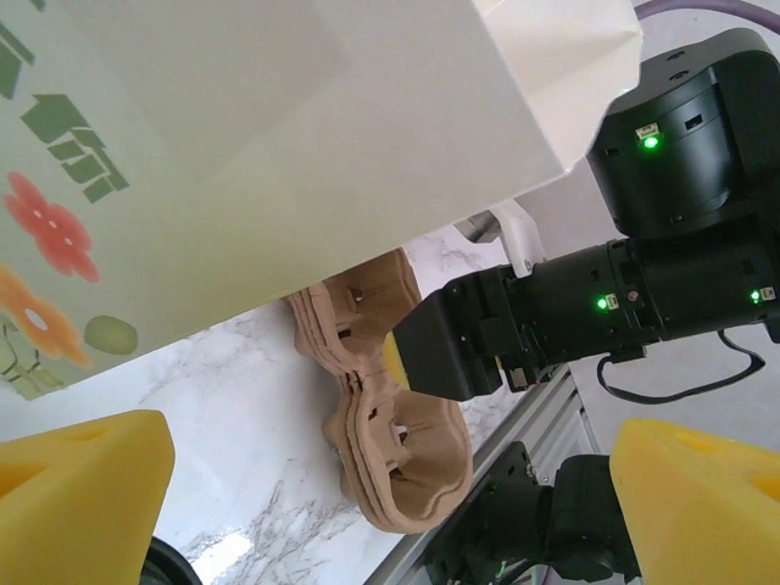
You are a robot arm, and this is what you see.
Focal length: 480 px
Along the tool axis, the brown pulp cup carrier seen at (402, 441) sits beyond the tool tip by 18.7 cm.
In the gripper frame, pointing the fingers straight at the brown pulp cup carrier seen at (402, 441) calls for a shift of 0.6 cm right and 20.3 cm down.
